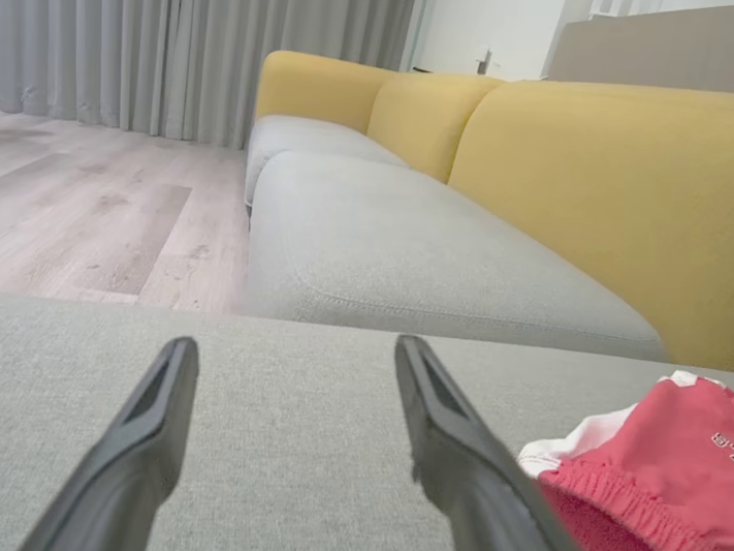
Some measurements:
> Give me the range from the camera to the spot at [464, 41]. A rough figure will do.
261 cm.
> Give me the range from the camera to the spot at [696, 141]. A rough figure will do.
86 cm.
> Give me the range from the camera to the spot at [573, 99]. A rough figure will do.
122 cm.
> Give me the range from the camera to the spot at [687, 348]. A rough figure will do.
78 cm.
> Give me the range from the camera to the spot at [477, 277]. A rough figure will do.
73 cm.
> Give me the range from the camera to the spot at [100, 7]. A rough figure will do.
313 cm.
